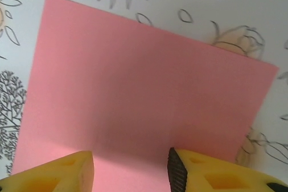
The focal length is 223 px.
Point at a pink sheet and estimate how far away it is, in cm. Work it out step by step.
Position in the image: (139, 81)
Endpoints: (28, 89), (236, 155)
Size in the image = sqrt((236 - 28)**2 + (155 - 89)**2) = 218 px
True size ~ 9.5 cm
Distance from the camera = focal length * true size / size in the image = 223 * 9.5 / 218 = 9.7 cm
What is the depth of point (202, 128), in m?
0.089
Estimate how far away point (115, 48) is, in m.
0.091
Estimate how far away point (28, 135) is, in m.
0.110
